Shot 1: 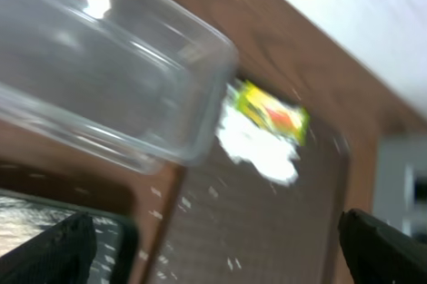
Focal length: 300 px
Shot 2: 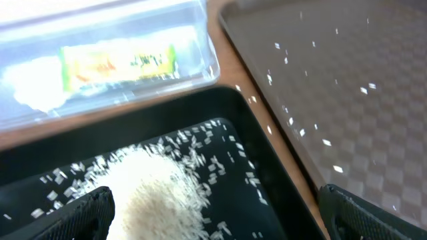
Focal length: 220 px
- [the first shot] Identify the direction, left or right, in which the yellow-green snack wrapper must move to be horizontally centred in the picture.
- Left
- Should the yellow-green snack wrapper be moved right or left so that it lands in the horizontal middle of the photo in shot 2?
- Right
